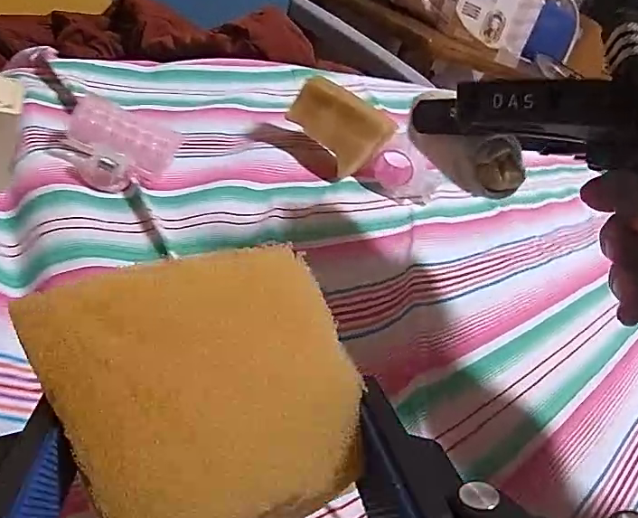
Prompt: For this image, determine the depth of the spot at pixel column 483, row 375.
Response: 30.0 centimeters or so.

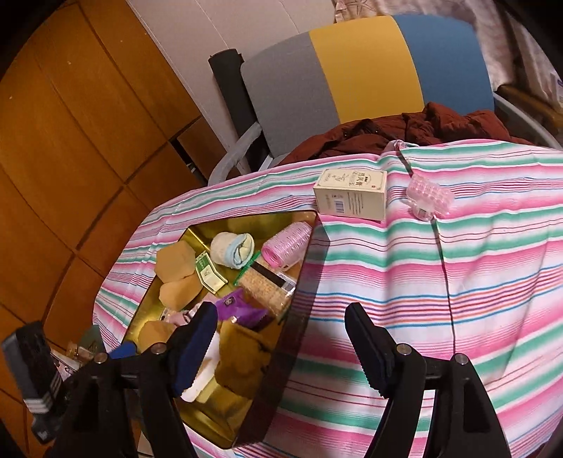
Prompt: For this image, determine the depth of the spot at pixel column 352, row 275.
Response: 23.1 centimeters or so.

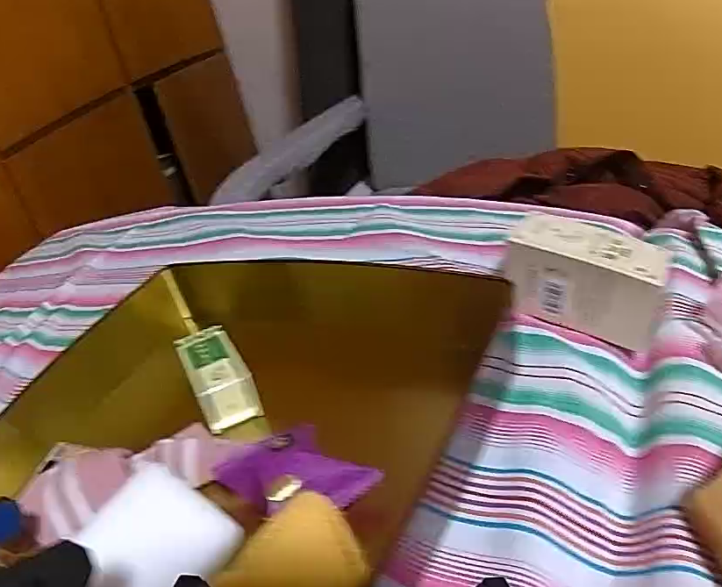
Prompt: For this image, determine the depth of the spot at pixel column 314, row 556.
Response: 15.2 centimeters or so.

